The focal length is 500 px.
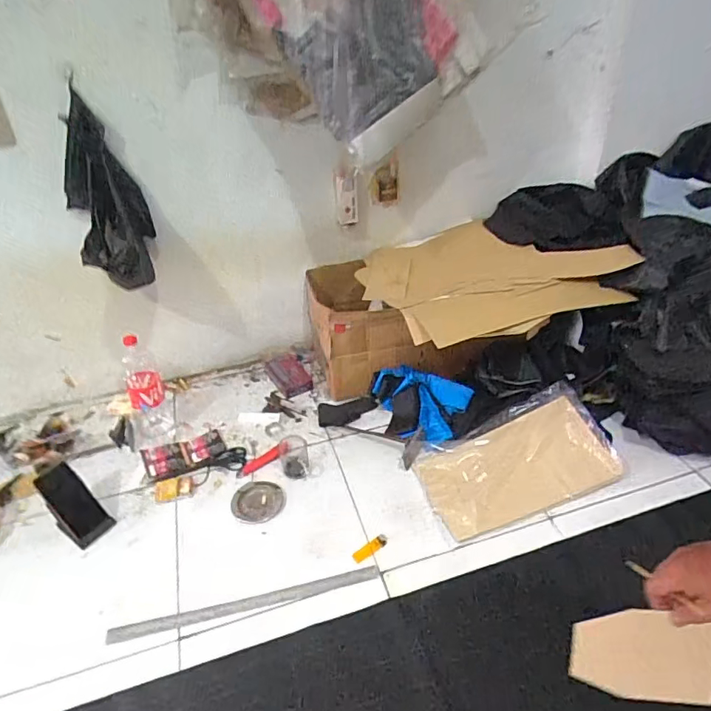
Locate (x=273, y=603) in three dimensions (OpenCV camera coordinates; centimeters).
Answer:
(-16.0, 48.5, 97.7)

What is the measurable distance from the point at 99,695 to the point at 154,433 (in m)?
0.607

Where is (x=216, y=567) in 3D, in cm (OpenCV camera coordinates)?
(-28.7, 43.7, 102.8)

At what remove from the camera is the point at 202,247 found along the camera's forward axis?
4.308ft

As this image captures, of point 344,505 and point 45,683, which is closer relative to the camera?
point 45,683

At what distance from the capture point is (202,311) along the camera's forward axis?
4.616ft

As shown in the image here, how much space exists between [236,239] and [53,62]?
0.615m

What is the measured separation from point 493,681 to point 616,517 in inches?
17.93

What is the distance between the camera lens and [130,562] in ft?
3.407

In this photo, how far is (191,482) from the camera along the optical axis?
3.993ft

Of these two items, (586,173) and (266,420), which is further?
(586,173)

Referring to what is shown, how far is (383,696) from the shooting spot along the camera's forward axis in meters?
0.875

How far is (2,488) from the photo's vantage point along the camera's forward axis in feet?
4.046

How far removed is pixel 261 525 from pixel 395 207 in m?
0.974

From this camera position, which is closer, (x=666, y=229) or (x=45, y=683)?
(x=45, y=683)

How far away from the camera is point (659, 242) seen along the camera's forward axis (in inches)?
53.96

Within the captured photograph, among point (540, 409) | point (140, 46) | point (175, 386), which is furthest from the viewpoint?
point (175, 386)

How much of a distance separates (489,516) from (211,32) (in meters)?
1.164

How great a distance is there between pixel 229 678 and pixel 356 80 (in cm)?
109.9

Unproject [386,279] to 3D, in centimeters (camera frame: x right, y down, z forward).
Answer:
(8.6, -21.2, 139.8)

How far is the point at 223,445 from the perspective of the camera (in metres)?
1.317

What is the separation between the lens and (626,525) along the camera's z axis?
1087 mm

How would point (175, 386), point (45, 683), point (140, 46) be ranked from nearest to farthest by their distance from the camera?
point (45, 683) → point (140, 46) → point (175, 386)
